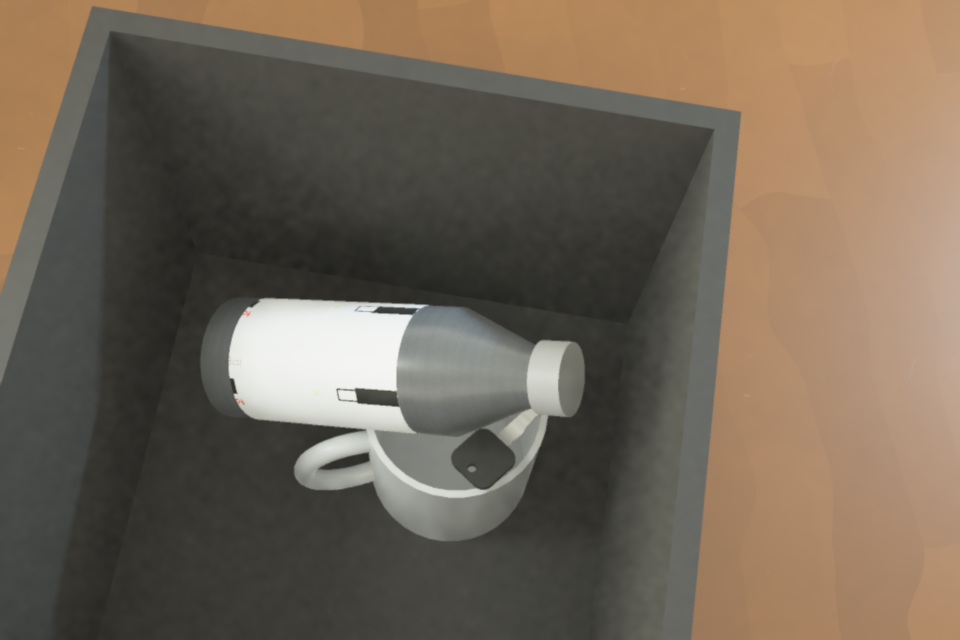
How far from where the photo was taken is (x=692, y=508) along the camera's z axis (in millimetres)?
443

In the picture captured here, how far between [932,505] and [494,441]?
0.263 metres

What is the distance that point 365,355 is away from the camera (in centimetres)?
51.6

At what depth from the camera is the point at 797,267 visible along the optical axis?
0.721 metres

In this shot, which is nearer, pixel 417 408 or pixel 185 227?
pixel 417 408

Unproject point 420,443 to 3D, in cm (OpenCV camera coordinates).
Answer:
(-3.1, 6.5, 66.6)

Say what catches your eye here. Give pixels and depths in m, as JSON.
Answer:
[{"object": "key", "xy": [490, 452], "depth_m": 0.561}]

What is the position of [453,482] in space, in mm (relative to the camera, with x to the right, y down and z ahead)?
(-14, 84, 660)

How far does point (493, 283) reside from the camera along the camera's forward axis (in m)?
0.677

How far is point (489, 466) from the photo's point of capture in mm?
557

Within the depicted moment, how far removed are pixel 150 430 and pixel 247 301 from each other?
140 mm

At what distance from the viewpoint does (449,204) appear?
1.956 feet

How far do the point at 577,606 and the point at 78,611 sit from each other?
24.2 cm

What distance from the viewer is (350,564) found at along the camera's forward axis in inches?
25.44

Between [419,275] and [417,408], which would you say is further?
[419,275]

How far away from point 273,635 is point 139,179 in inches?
9.20

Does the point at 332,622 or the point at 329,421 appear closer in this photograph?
the point at 329,421

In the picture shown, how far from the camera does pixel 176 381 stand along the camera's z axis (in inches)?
26.61
